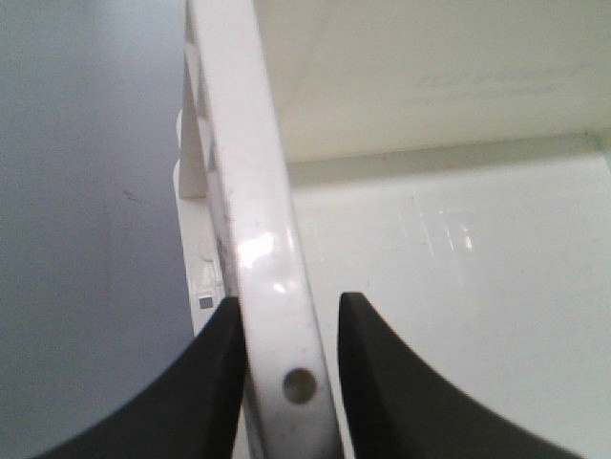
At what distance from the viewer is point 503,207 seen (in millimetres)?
373

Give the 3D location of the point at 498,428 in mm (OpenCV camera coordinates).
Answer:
(28, 30, 65)

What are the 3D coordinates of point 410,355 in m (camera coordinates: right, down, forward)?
(0.022, 0.027, 0.089)

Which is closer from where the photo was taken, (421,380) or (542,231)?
(421,380)

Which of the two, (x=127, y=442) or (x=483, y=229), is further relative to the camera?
(x=483, y=229)

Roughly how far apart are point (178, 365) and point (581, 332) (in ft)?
1.164

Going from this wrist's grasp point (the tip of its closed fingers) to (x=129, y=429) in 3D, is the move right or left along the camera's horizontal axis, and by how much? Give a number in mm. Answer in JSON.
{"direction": "left", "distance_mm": 23}

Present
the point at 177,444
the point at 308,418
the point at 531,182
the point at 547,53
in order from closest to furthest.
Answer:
the point at 177,444 < the point at 308,418 < the point at 547,53 < the point at 531,182

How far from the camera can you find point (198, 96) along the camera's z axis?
0.436ft

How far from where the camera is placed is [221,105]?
11.4 cm

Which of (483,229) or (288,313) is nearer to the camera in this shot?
(288,313)

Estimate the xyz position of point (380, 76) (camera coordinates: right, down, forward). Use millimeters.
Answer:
(46, -71, 253)

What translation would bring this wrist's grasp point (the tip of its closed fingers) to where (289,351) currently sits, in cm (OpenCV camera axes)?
(-0.1, 0.0, -2.2)

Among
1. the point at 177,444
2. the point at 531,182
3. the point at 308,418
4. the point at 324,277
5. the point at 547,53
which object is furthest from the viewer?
the point at 531,182

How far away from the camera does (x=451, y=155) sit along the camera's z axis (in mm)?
381

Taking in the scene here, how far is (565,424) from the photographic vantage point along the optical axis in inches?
12.78

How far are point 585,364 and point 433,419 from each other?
0.340 meters

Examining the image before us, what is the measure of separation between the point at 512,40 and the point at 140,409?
0.833 ft

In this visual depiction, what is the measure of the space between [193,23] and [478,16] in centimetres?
15.1

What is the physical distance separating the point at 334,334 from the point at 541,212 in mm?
202

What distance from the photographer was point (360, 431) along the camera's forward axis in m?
0.095

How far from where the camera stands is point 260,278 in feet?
0.333

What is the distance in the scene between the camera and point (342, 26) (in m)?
0.198

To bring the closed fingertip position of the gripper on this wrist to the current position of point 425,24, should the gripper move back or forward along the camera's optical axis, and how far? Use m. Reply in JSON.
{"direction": "forward", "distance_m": 0.093}

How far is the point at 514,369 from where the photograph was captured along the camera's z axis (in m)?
0.325

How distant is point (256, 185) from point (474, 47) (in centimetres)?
18.8

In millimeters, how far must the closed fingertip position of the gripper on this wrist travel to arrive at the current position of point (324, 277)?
203
